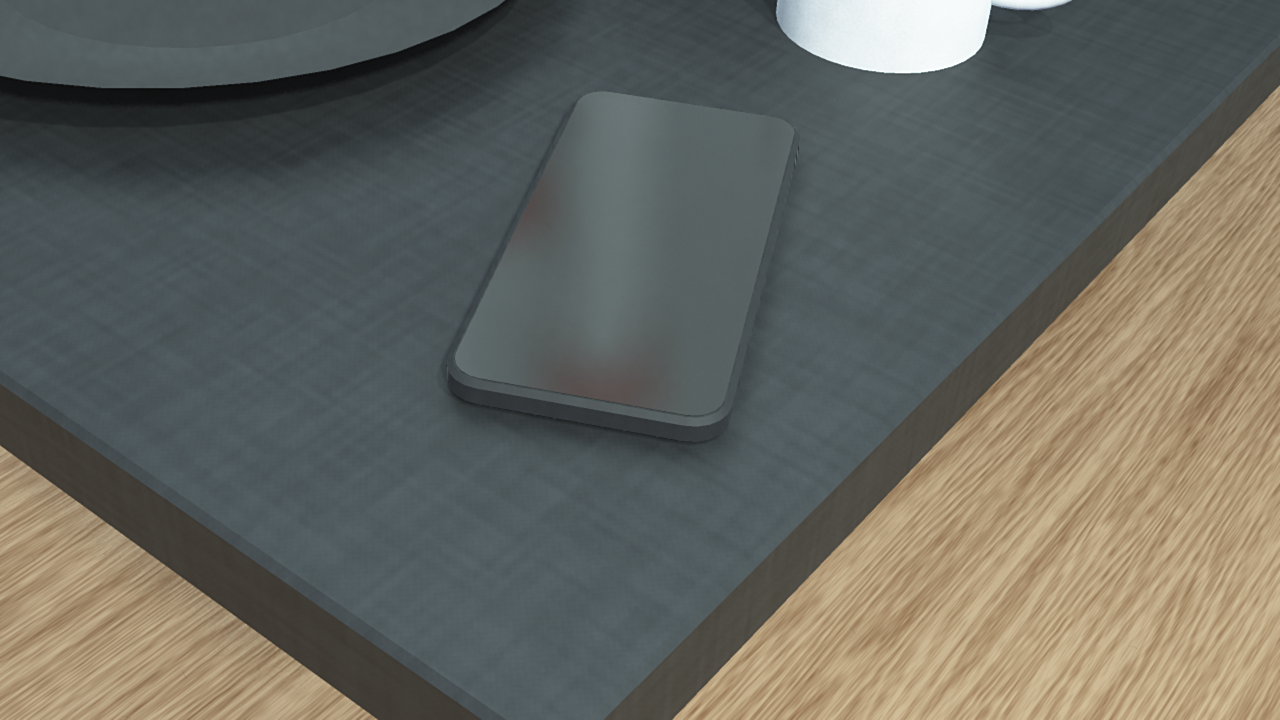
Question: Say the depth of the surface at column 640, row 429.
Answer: I'd say 38.1 centimeters.

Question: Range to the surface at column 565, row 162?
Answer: Depth: 46.2 centimeters.

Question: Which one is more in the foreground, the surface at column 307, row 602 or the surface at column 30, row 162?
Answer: That would be the surface at column 307, row 602.

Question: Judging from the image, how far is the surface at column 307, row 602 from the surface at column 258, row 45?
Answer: Around 23.5 centimeters.

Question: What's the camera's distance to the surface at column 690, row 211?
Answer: I'd estimate 44.5 centimeters.

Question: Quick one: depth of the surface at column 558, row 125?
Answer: The surface at column 558, row 125 sits about 49.4 centimeters away.

